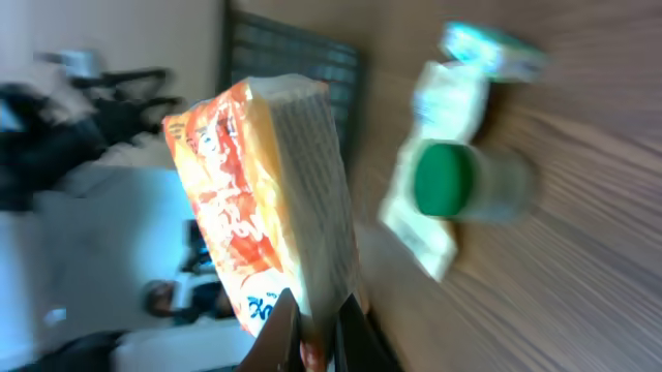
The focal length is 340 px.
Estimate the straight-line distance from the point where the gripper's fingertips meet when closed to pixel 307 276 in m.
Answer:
0.02

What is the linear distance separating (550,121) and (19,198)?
58.8 cm

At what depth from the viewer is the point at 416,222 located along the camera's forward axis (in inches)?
16.24

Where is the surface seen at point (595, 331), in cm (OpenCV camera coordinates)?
(18.4, 10.1, 22.9)

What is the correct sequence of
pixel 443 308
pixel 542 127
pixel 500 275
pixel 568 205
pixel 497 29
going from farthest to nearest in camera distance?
pixel 443 308, pixel 497 29, pixel 500 275, pixel 542 127, pixel 568 205

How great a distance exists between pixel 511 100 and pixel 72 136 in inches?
20.68

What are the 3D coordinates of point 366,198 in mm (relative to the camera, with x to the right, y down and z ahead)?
(70, 26, 604)

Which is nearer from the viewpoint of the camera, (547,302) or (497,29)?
(547,302)

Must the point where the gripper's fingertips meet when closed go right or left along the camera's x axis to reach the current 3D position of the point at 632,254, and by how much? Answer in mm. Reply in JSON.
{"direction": "right", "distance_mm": 194}

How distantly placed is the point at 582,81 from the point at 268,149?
28.0 cm

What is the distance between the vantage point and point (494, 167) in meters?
0.27

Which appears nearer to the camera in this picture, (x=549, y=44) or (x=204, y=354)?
(x=549, y=44)

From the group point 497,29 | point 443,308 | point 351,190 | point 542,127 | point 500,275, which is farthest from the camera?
point 351,190

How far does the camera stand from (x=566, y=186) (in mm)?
257

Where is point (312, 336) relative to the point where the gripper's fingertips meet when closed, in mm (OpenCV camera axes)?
(-3, 1, -15)

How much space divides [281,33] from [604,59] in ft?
1.44

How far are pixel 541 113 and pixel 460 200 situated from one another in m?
0.11

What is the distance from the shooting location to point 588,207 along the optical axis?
9.47 inches

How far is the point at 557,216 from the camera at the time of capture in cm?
26.2

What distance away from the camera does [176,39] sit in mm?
806

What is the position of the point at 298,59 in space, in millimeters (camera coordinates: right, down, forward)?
(-50, -213, 568)

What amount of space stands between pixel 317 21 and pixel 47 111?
2.281 ft

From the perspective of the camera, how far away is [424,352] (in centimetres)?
40.7

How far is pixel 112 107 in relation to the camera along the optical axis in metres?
0.46

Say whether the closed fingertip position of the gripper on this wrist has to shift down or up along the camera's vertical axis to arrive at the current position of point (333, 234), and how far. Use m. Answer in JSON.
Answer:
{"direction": "up", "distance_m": 0.022}

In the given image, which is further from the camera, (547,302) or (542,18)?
(542,18)

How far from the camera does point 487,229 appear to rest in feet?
1.08
